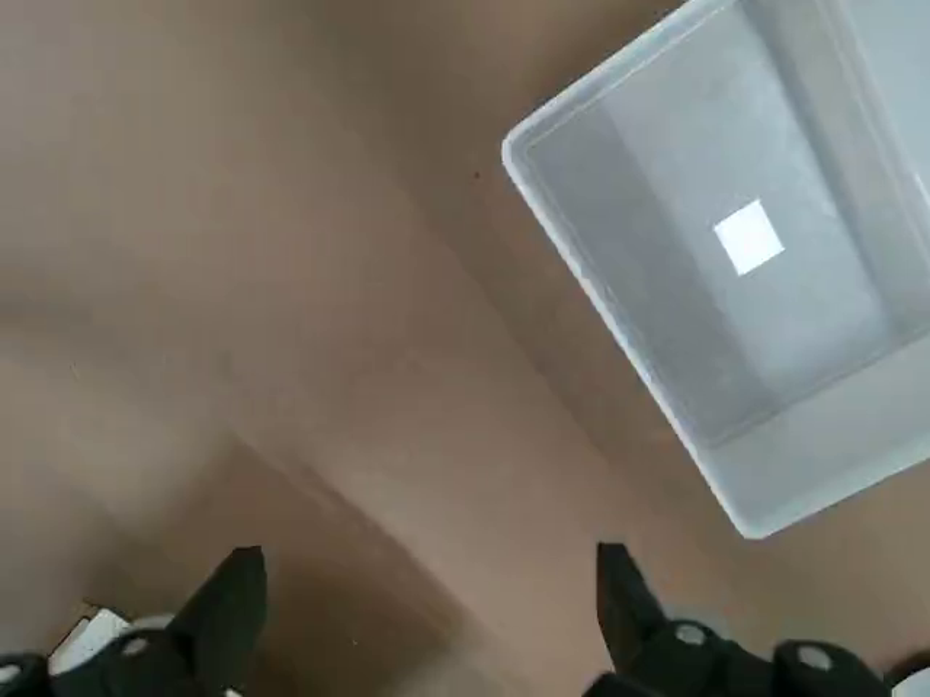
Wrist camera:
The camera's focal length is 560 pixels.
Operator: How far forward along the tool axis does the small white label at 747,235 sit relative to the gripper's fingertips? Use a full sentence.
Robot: In the gripper's forward direction, the gap from the tips to the small white label at 747,235 measures 269 millimeters.
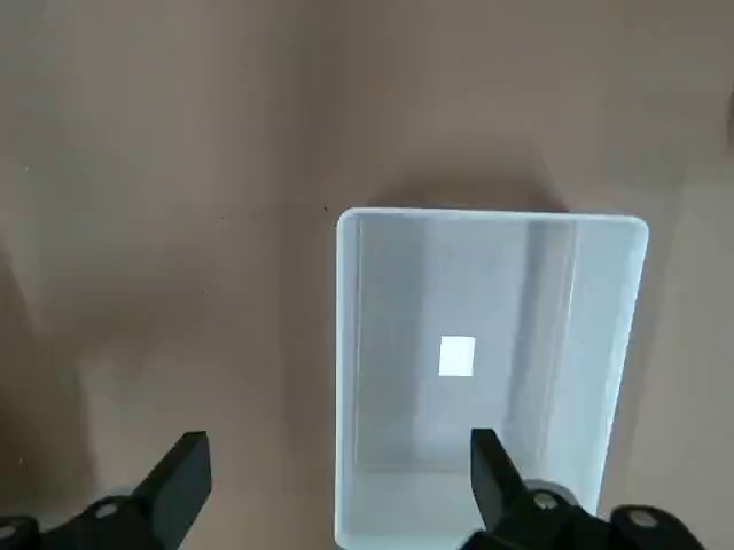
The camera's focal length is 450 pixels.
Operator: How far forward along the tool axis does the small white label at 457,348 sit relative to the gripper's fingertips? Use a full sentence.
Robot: In the gripper's forward direction, the gap from the tips to the small white label at 457,348 measures 306 millimeters.
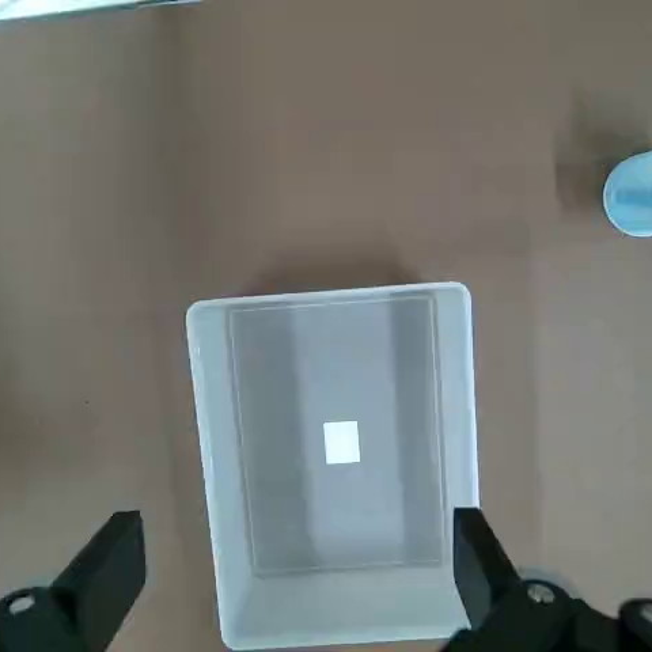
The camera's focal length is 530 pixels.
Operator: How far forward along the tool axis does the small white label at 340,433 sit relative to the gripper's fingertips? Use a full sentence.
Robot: In the gripper's forward direction, the gap from the tips to the small white label at 340,433 measures 384 millimeters.
